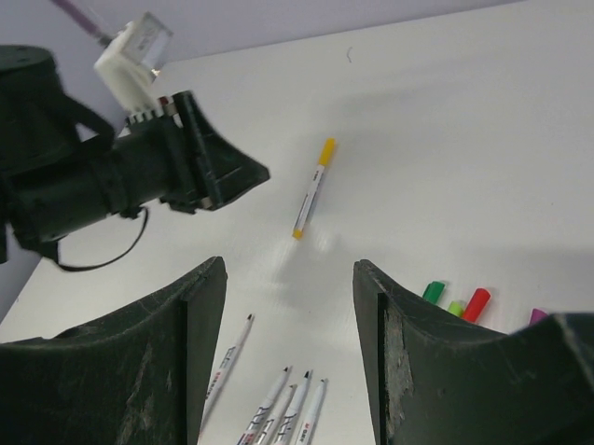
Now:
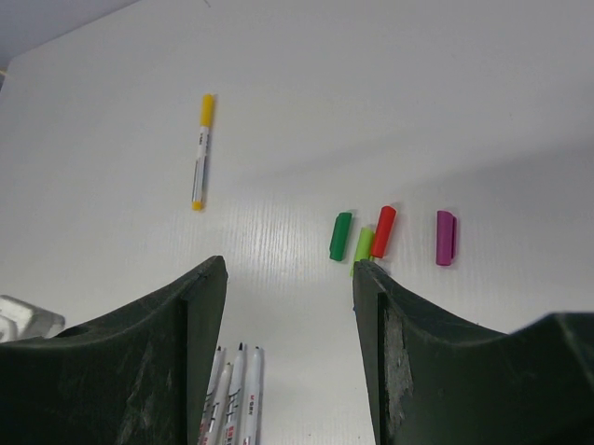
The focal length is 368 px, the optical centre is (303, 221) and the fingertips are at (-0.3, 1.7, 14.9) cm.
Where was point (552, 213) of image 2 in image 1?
out of view
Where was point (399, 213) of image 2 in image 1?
[492, 299]
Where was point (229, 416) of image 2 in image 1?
[280, 436]
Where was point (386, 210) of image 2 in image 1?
[480, 292]
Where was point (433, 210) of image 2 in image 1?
[528, 306]
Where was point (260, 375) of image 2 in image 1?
[318, 407]
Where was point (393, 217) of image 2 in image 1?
[486, 301]
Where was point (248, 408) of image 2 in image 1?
[300, 434]
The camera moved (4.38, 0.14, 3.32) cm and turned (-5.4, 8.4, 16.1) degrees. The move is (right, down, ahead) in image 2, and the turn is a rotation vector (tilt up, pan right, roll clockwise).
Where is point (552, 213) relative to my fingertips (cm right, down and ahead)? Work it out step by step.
Match in image 1: out of view, so can't triangulate
Depth ≈ 25.9 cm
Right of the camera ≈ 17.8 cm
Down from the camera ≈ -0.6 cm
Offset = (right, down, depth) − fingertips = (17.8, -0.6, 25.9) − (-0.3, 1.7, 14.9) = (18.1, -2.3, 11.0) cm
Between the fingers? no
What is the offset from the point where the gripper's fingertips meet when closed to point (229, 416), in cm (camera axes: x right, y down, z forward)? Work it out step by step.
Match in image 1: (280, 436)
Lens distortion: small
With the camera's turn undone = (280, 436) rotated by (5.4, -8.4, -16.1) degrees = (282, 399)
Disparity in x = 282 − 229 = 53 px
Pixels from centre = 282 − 303 = -21 px
Depth = (focal length × move right − pixels from centre × move ahead) / disparity = (368 × 4.38 − (-21) × 3.32) / 53 = (1611.84 − (-69.72)) / 53 = 1681.56 / 53 = 31.7 cm
Right of the camera ≈ -6.4 cm
Down from the camera ≈ 17.0 cm
Offset = (right, down, depth) − fingertips = (-6.4, 17.0, 31.7) − (-0.3, 1.7, 14.9) = (-6.1, 15.3, 16.8) cm
Between the fingers? no
